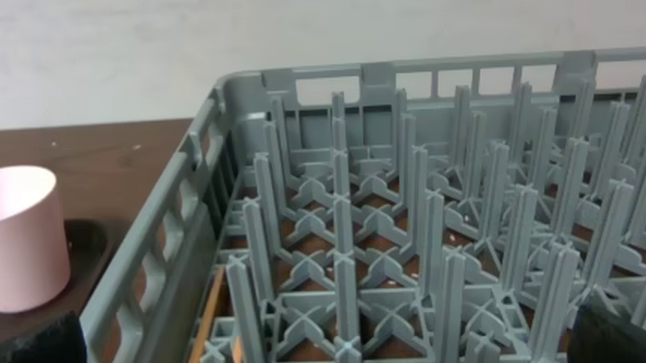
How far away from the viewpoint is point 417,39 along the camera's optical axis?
22.58 inches

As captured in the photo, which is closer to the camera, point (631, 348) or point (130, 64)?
point (631, 348)

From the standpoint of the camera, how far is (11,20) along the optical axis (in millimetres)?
565

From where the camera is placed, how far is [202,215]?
0.337 m

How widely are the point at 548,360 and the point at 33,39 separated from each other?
62.5 cm

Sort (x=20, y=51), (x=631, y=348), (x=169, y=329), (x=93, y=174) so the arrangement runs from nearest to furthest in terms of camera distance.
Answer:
(x=631, y=348)
(x=169, y=329)
(x=93, y=174)
(x=20, y=51)

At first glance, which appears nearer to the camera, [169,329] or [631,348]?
[631,348]

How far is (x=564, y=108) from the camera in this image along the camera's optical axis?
459 mm

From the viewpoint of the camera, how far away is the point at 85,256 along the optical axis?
39.2 centimetres

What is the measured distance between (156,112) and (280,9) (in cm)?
20.9

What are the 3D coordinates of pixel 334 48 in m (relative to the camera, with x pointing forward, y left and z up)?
(0.580, -0.013, 0.160)

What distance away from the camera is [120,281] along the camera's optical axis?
0.223m

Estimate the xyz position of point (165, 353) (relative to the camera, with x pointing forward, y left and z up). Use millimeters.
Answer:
(257, 83, -91)

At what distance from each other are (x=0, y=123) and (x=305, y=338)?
0.561 metres

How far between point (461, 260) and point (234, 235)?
0.697ft

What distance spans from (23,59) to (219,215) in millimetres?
394

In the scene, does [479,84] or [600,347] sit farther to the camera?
[479,84]

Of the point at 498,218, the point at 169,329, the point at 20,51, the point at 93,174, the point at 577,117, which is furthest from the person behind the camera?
the point at 20,51

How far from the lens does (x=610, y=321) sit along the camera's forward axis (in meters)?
0.078

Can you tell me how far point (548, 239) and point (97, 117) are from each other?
54.8 centimetres

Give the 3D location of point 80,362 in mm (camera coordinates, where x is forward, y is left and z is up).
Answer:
(95, 48, -35)

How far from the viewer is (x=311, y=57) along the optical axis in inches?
23.05

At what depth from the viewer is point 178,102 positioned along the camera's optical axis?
0.616 m
